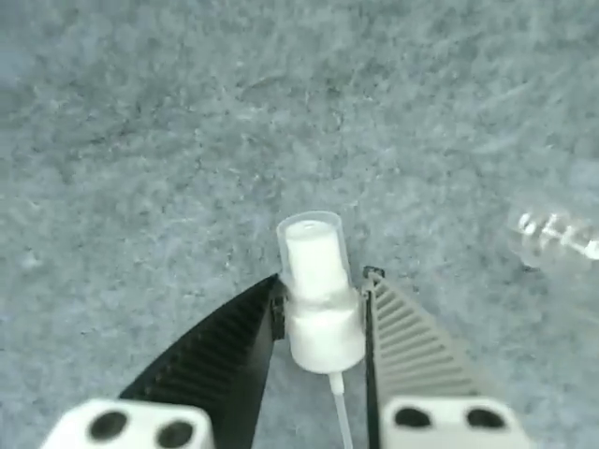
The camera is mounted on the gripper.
Input: Give me the range from the camera to the stray bottle at column 557, row 236. I need it in millimetres.
Output: 123 millimeters
Input: Need depth of the spot at pixel column 259, row 113 from the camera. I need it in millimetres.
Output: 119 millimeters
Input: The spot at pixel column 184, row 311 or the spot at pixel column 168, row 65: which one is nearer the camera?
Output: the spot at pixel column 168, row 65
Input: Camera-to-spot at pixel column 144, row 43 range? I need it in millimetres.
Output: 115 millimeters
